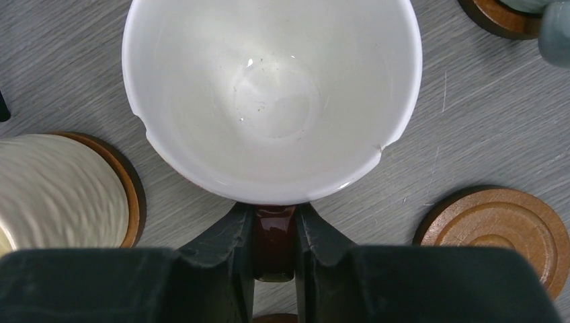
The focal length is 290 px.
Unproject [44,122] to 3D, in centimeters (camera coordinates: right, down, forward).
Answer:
(-17.0, -3.0, 20.6)

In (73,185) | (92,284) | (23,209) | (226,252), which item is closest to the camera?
(92,284)

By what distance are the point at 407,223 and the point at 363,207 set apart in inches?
1.40

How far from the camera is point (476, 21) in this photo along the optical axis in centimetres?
19.6

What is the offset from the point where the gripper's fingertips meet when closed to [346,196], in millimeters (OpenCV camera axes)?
(51, 5, 64)

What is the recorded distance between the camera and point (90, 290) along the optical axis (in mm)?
30

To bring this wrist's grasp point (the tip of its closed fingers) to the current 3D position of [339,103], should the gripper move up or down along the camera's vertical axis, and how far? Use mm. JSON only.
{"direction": "up", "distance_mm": 49}

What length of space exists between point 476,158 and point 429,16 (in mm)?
106

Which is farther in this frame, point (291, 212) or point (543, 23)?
point (543, 23)

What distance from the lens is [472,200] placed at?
0.201 meters

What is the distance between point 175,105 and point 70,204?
8.7cm

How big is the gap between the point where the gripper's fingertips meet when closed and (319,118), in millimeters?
51

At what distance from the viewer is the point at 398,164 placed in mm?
210

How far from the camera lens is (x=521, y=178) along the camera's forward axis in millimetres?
211

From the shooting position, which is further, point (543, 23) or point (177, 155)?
point (543, 23)

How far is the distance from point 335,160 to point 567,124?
0.669 ft

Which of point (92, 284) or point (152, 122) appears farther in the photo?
point (152, 122)

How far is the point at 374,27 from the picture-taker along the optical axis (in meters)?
0.117

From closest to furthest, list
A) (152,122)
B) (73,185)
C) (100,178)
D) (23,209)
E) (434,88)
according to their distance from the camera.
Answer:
1. (152,122)
2. (23,209)
3. (73,185)
4. (100,178)
5. (434,88)

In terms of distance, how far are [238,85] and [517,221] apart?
21.4 centimetres

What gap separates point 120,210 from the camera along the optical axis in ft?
0.627

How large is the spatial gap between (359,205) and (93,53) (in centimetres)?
21.7

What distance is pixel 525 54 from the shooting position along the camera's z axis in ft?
0.657

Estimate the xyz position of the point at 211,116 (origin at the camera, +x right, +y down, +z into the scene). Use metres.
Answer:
(-0.034, -0.024, 0.141)

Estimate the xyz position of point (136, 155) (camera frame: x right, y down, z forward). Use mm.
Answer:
(-105, -7, 210)

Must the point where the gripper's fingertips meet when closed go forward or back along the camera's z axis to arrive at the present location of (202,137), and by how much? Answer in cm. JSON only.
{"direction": "back", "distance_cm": 2.4}

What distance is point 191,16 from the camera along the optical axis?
4.86 inches
